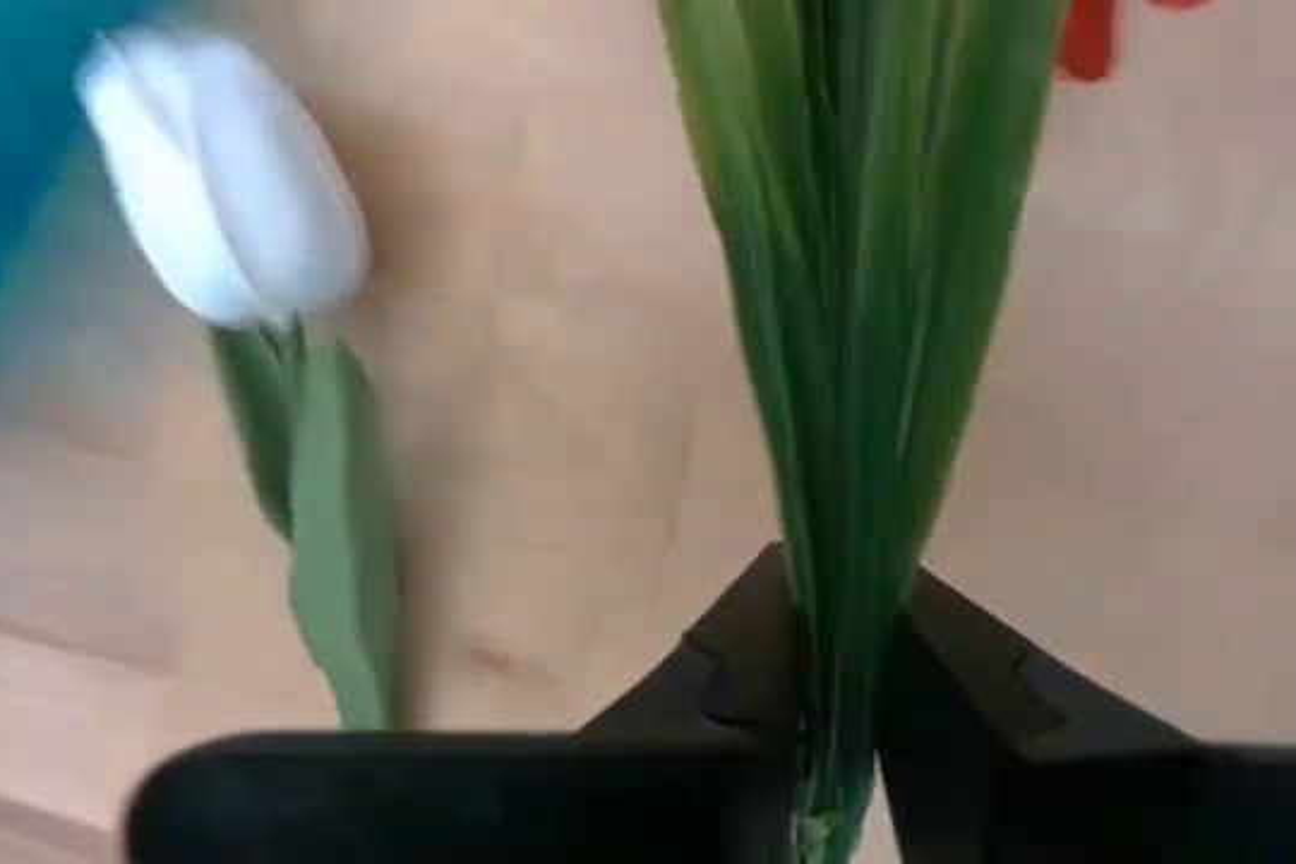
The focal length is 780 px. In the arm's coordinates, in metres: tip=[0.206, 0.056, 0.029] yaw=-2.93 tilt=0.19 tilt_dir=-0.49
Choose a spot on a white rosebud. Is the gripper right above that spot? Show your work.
White rosebud: pixel (238, 205)
Where the gripper would land: (848, 485)
Error right in the image ≈ -0.092 m
Error up in the image ≈ 0.051 m
Image right, in the arm's axes = (cos(yaw), sin(yaw)) = (cos(-2.93), sin(-2.93)) = (-0.978, -0.210)
Image up, in the arm's axes = (-sin(yaw), cos(yaw)) = (0.210, -0.978)
Move = error right · image right + error up · image up = -0.092 · (-0.978, -0.210) + 0.051 · (0.210, -0.978) = (0.101, -0.031) m
Target = tip + move = (0.206, 0.056) + (0.101, -0.031) = (0.307, 0.025) m
Distance to move = √(0.101² + (-0.031)²) = 0.106 m
Lined up (within 0.02 m)? 0.106 ≥ 0.02, so no
